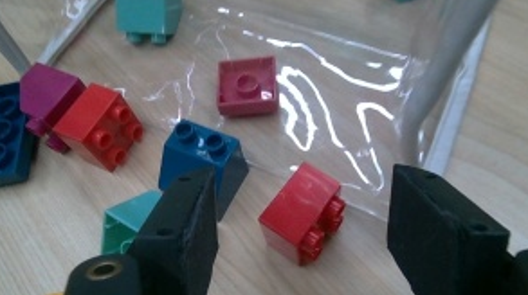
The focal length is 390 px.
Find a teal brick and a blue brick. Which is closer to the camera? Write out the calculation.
Teal brick: pixel (148, 0), depth ≈ 23.1 cm
Blue brick: pixel (0, 146), depth ≈ 21.0 cm
Depths: 21.0 < 23.1
Closer: blue brick
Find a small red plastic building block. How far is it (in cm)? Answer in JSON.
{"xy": [301, 216], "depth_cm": 15.2}
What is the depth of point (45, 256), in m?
0.189
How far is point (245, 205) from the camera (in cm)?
19.0
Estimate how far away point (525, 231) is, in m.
0.170
